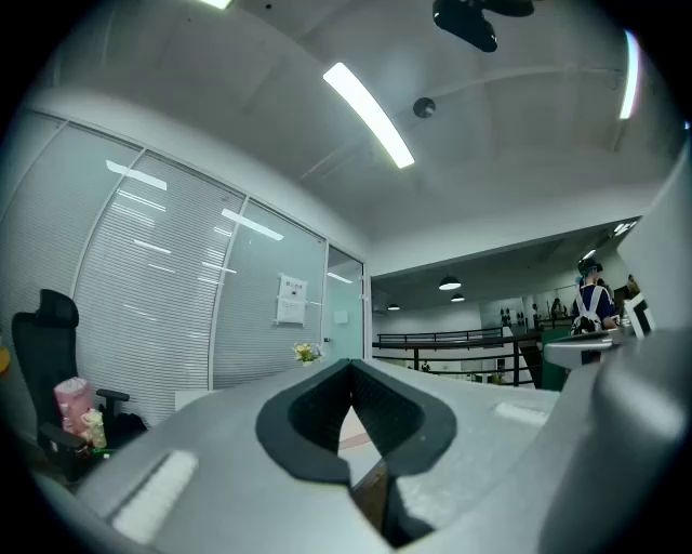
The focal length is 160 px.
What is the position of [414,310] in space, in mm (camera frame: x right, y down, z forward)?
(2503, 1153, 5795)

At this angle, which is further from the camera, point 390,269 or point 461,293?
point 461,293

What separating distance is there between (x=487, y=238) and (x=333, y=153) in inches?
84.53

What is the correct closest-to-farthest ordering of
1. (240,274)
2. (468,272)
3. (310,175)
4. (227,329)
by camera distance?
(227,329)
(240,274)
(310,175)
(468,272)

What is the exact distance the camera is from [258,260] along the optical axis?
53.08 inches

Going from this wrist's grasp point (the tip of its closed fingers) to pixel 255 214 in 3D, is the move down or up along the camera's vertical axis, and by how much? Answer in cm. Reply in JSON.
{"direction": "up", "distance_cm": 66.9}

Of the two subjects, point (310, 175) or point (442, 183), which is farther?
point (442, 183)

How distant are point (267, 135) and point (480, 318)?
24.067ft

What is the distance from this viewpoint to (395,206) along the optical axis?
2.777 meters

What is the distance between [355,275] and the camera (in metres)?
2.750

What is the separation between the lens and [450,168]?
6.745ft

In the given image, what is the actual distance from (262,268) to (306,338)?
2.690 ft

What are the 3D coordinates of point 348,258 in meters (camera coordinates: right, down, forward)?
(0.015, -0.330, 2.511)

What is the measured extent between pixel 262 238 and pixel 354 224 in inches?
65.31

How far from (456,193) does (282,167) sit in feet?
8.196

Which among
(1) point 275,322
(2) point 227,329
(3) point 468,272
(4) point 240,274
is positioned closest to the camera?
(2) point 227,329

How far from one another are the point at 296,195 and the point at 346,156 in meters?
0.830

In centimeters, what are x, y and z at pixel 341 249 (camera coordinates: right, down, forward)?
(-9.4, -42.6, 229.1)

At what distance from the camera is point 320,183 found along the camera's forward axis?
2143 millimetres

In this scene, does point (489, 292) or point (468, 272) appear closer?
point (468, 272)

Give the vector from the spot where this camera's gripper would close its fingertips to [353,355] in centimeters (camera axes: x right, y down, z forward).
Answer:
(7.4, 114.4, 230.9)

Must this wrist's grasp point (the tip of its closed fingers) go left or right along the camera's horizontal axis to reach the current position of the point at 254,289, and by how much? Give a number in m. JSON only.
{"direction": "left", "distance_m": 0.804}

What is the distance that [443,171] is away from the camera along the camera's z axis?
7.234ft

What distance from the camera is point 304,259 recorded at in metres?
1.759

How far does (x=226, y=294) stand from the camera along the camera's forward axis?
1087 mm

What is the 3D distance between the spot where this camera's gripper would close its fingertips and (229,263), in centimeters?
141.5

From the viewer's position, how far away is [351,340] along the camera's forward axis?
249.8 cm
